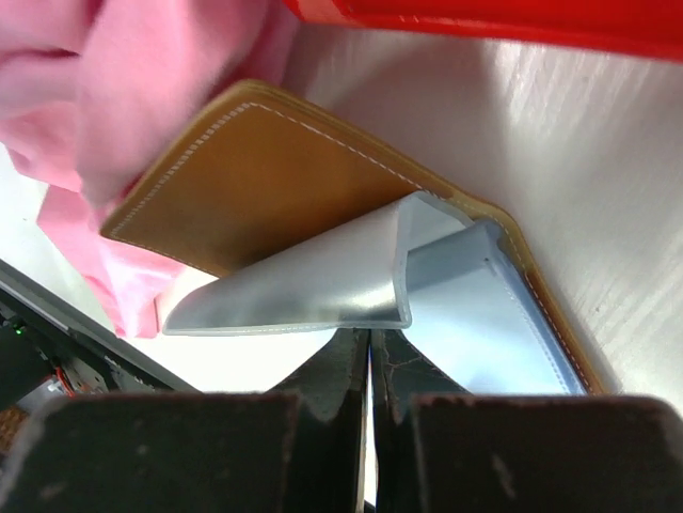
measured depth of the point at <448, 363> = 6.4 inches
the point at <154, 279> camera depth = 9.7 inches
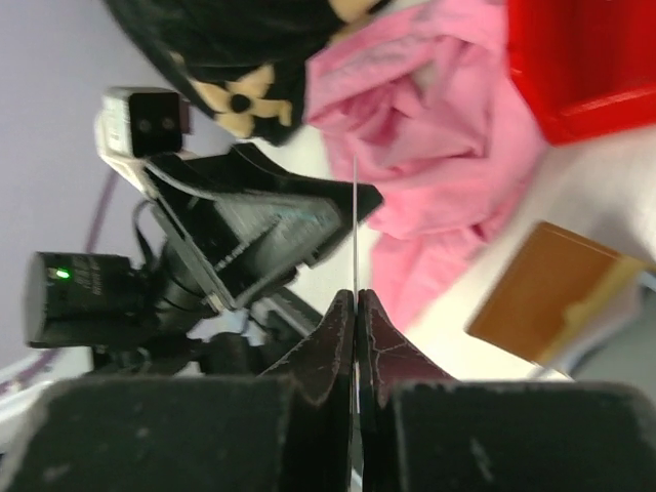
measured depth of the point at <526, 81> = 10.1 inches
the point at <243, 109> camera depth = 22.3 inches
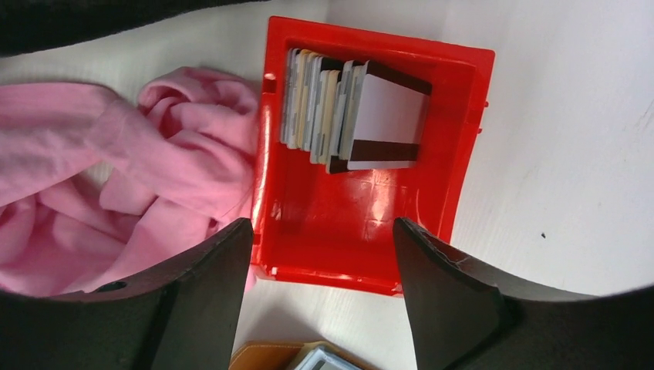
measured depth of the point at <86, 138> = 8.2 inches
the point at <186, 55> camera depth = 9.8 inches
